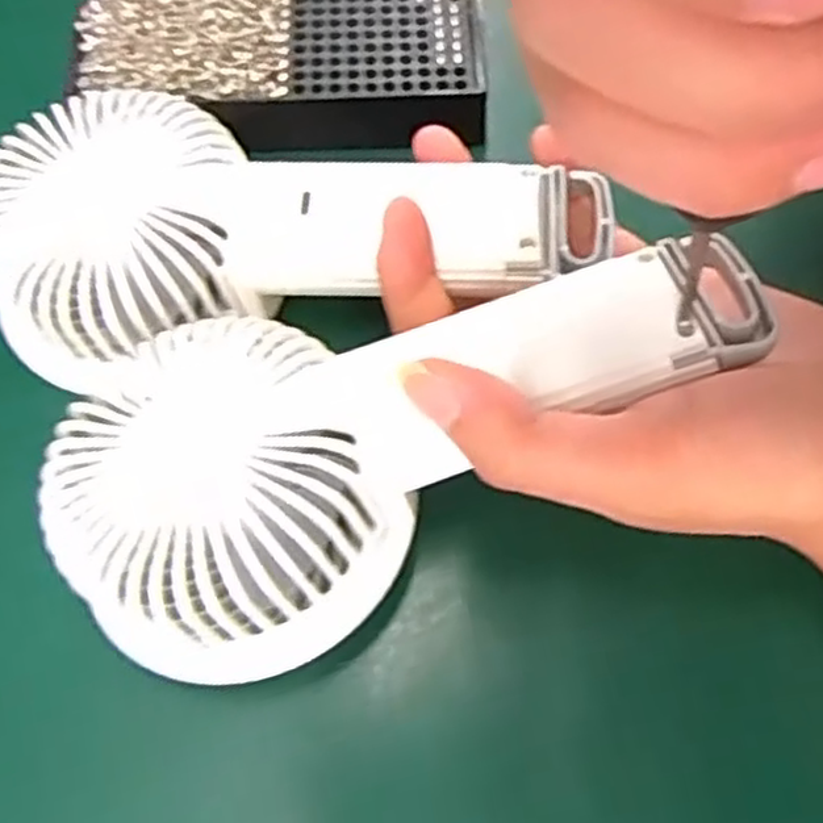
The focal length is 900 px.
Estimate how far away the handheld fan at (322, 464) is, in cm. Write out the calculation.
Endpoints: (115, 647), (724, 235)
Actual size ≈ 17.8 cm
Apparent size = √((724 − 115)² + (647 − 235)²) = 735 px
Distance = focal length × actual size ÷ apparent size = 900 × 17.8 ÷ 735 = 21.8 cm
